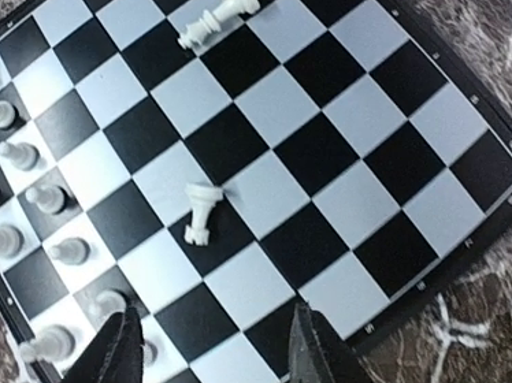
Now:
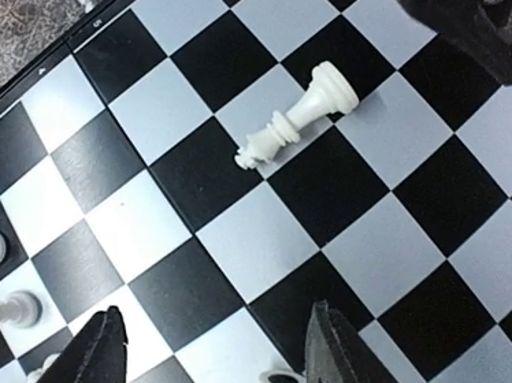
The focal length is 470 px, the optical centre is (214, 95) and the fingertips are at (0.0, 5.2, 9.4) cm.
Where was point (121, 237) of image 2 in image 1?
[99, 98]
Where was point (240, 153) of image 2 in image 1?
[181, 37]
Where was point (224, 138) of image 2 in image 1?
[172, 32]
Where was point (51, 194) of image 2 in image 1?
[50, 75]
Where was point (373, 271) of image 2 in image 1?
[269, 116]
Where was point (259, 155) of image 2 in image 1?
[194, 38]
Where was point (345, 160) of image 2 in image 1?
[251, 44]
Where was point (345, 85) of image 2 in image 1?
out of view
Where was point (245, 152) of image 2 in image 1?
[185, 36]
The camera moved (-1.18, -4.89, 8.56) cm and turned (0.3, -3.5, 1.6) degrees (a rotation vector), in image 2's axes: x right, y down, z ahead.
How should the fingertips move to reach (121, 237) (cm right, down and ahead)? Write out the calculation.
In image 1: (99, 98)
Lens distortion: small
Without the rotation = (99, 98) rotated by (-0.3, 3.5, -1.6) degrees = (129, 103)
Parallax in y = 103 - 237 = -134 px
Pixels from centre = 103 - 95 = 8 px
Depth = (focal length · move down - pixels from centre · move ahead) / parallax = (470 · (-4.89) - 8 · 8.56) / (-134) = (-2298.3 - 68.48) / (-134) = -2366.78 / (-134) = 17.7 cm
Right of the camera ≈ -3.7 cm
Down from the camera ≈ 5.6 cm
Offset = (right, down, depth) - fingertips = (-3.7, 5.6, 17.7) - (0.0, 5.2, 9.4) = (-3.7, 0.4, 8.3) cm
Between the fingers? no
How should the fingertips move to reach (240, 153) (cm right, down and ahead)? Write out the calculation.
In image 1: (181, 37)
Lens distortion: small
Without the rotation = (181, 37) rotated by (-0.3, 3.5, -1.6) degrees = (208, 40)
Parallax in y = 40 - 153 = -113 px
Pixels from centre = 40 - 95 = -55 px
Depth = (focal length · move down - pixels from centre · move ahead) / parallax = (470 · (-4.89) - (-55) · 8.56) / (-113) = (-2298.3 - (-470.8)) / (-113) = -1827.5 / (-113) = 16.2 cm
Right of the camera = (x - centre x) · depth / focal length = (240 - 214) · 16.2 / 470 = 0.9 cm
Down from the camera = (y - centre y) · depth / focal length = (153 - 95) · 16.2 / 470 = 2.0 cm
Offset = (right, down, depth) - fingertips = (0.9, 2.0, 16.2) - (0.0, 5.2, 9.4) = (0.9, -3.2, 6.8) cm
Between the fingers? no
